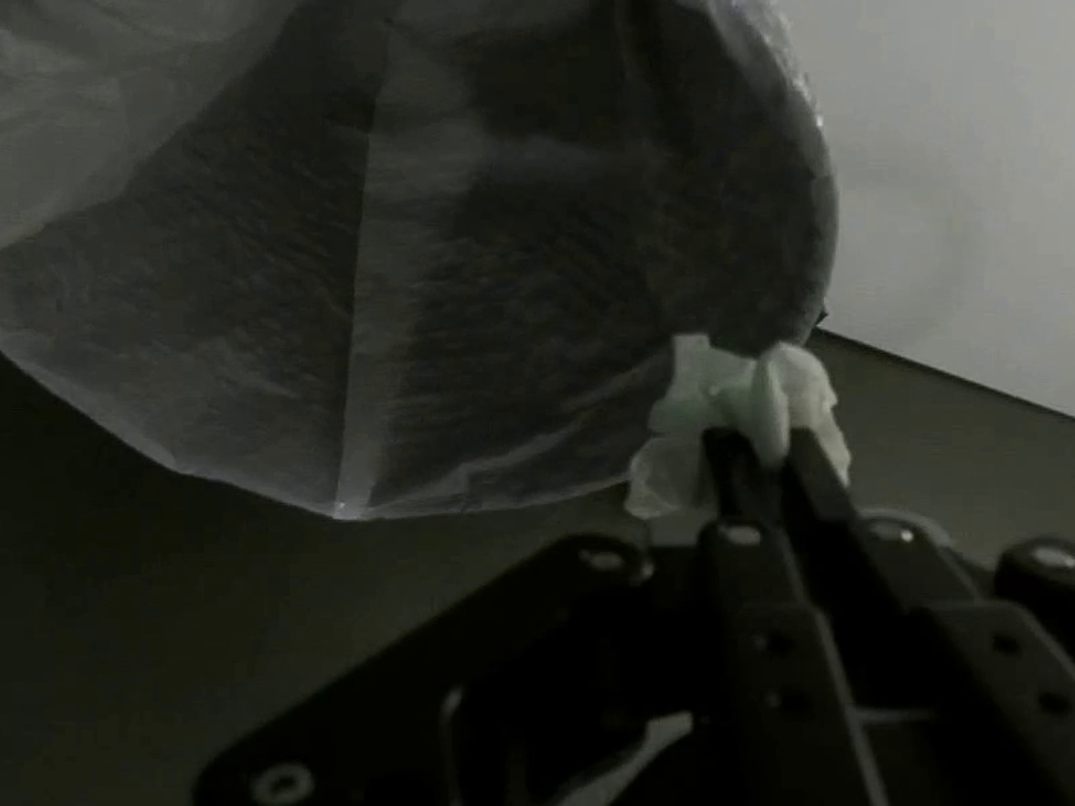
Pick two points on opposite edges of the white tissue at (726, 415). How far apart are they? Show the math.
Actual span ≈ 3.4 cm
Edges: (650, 430), (835, 395)
Apparent span = sqrt((835 - 650)^2 + (430 - 395)^2) = 188 px
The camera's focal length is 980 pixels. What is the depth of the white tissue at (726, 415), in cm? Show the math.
Depth = focal length * actual span / apparent span = 980 * 3.4 / 188 = 17.7 cm
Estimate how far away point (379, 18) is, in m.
0.496
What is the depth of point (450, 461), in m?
0.435
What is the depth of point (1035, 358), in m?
0.816
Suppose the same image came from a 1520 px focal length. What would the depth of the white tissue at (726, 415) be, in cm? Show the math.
Depth = focal length * actual span / apparent span = 1520 * 3.4 / 188 = 27.5 cm
